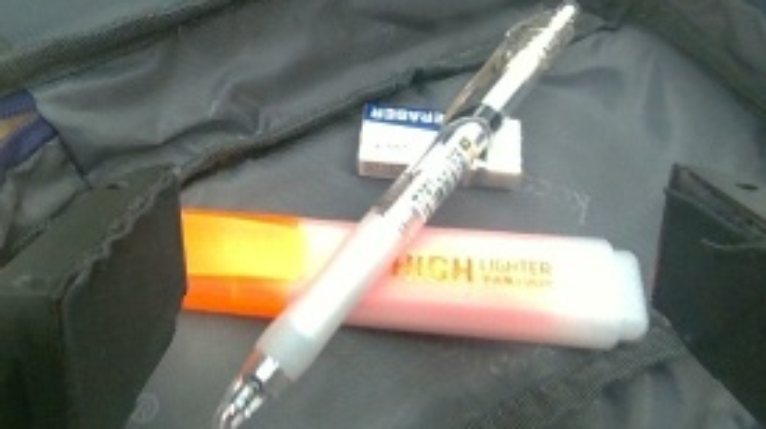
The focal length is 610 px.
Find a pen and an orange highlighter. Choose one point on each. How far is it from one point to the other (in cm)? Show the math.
Pen: pixel (288, 349), depth: about 11.9 cm
Orange highlighter: pixel (499, 285), depth: about 13.7 cm
Offset in the image plane: about 4.6 cm
Depth offset = 13.7 - 11.9 = 1.8 cm
Straight-line distance = sqrt(offset in the image plane^2 + depth offset^2) = sqrt(4.6^2 + 1.8^2) = 4.9 cm
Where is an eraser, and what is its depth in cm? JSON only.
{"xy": [399, 126], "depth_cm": 16.4}
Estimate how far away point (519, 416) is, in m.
0.135
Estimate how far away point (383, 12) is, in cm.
18.4
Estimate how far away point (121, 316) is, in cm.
7.4
